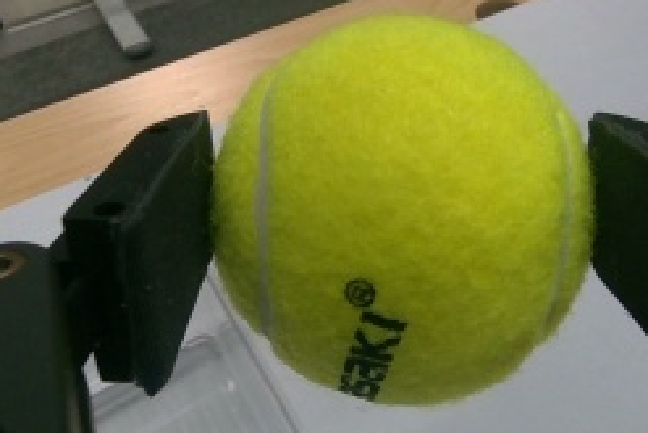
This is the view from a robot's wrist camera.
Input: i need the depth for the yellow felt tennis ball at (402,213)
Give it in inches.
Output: That's 3.3 inches.
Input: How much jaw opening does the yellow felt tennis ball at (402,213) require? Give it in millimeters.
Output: That'd be about 66 millimeters.
